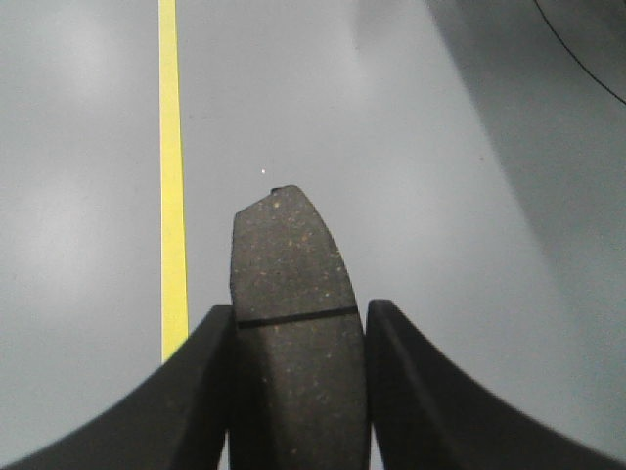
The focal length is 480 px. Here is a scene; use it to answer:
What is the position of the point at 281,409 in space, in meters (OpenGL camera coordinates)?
(-0.005, -0.046, -0.115)

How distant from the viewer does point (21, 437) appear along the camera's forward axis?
901mm

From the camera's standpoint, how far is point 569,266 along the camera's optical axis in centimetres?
133.1

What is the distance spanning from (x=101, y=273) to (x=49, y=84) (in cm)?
62.8

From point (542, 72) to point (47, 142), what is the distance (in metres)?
1.667

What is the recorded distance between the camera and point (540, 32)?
1.930m

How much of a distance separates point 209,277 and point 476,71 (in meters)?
1.222

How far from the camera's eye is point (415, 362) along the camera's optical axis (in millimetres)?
85

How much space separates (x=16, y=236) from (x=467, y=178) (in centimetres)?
120.0

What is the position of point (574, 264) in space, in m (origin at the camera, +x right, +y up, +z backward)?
(0.748, -0.139, -1.338)

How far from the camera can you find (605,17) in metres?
2.079

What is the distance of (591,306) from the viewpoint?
1.272 meters

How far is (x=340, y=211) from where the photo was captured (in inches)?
51.16

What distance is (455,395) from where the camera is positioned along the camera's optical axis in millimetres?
76

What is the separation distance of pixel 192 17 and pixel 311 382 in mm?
1716

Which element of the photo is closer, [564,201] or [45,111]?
[45,111]

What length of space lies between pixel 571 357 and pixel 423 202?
0.527m

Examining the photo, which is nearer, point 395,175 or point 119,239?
point 119,239

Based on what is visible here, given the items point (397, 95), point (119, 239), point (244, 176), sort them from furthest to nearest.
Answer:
point (397, 95), point (244, 176), point (119, 239)

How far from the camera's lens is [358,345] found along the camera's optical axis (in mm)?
122

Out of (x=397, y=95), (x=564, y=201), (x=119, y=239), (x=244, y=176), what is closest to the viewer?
(x=119, y=239)

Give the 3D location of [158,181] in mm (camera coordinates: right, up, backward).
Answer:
(-371, 84, -1250)

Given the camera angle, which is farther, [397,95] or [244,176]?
[397,95]
